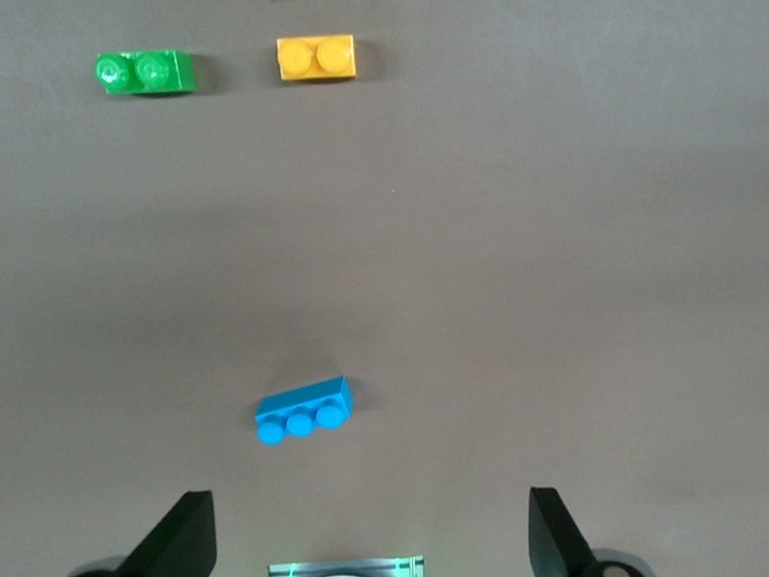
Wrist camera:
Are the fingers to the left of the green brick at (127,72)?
No.
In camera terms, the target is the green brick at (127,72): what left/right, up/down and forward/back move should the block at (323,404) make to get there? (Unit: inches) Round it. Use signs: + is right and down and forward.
[-5, -12, -5]
